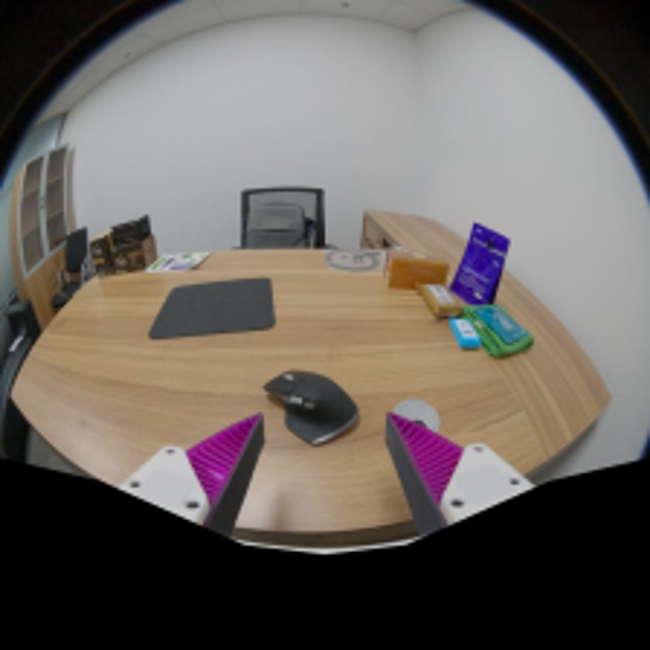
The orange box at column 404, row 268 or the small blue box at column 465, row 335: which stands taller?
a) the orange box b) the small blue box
a) the orange box

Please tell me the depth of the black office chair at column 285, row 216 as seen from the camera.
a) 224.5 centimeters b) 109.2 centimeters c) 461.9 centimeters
b) 109.2 centimeters

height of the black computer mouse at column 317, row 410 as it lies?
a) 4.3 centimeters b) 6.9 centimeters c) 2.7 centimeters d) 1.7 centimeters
a) 4.3 centimeters

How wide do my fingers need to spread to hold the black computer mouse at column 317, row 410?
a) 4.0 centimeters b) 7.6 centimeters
b) 7.6 centimeters

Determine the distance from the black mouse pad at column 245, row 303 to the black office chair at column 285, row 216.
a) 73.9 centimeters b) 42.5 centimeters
a) 73.9 centimeters

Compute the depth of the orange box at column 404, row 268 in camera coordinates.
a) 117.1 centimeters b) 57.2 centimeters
b) 57.2 centimeters

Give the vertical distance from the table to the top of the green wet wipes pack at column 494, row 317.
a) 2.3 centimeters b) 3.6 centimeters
b) 3.6 centimeters

